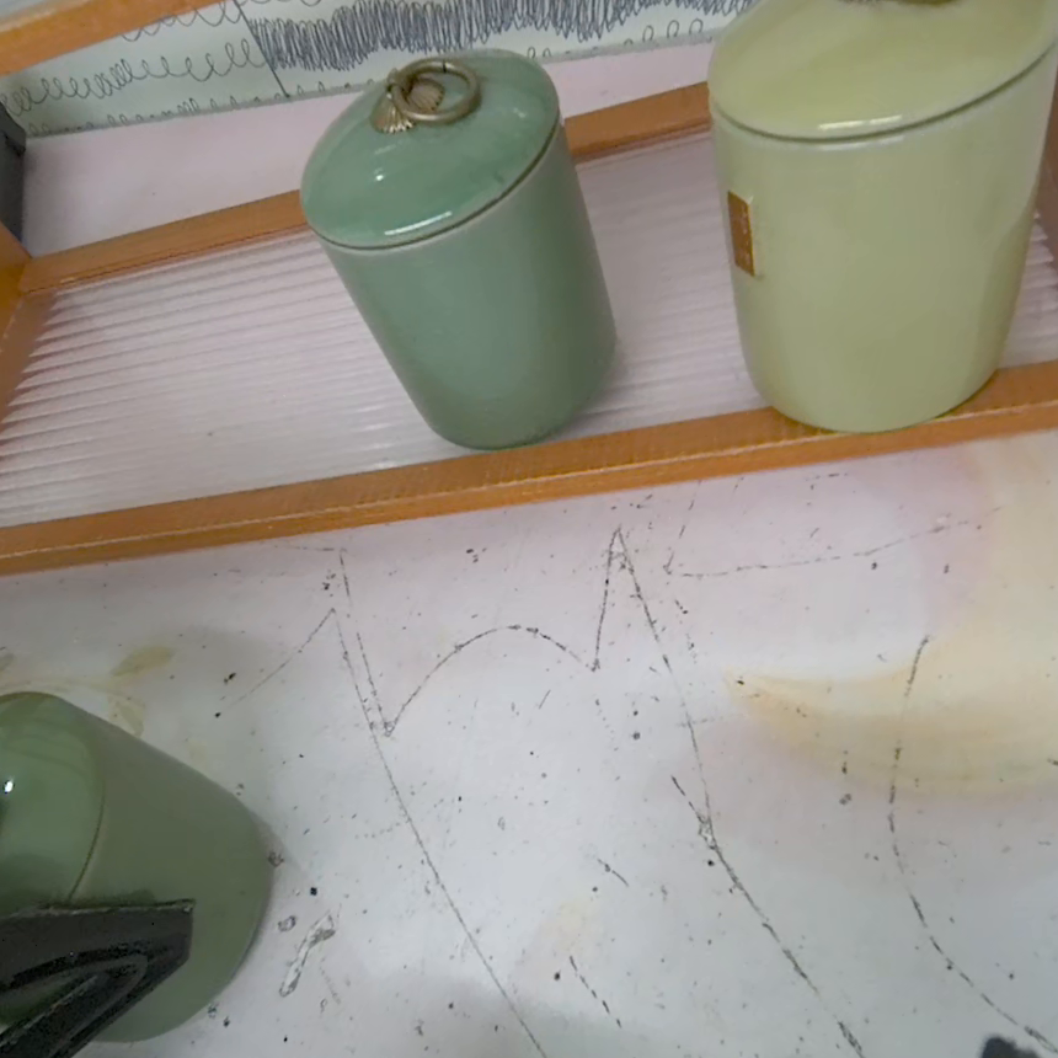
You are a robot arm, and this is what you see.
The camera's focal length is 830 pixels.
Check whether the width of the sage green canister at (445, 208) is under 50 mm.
No
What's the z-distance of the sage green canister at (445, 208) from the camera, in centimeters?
21.9 cm
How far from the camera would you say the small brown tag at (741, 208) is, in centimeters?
20.9 cm
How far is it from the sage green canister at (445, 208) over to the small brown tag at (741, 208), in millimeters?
77 mm
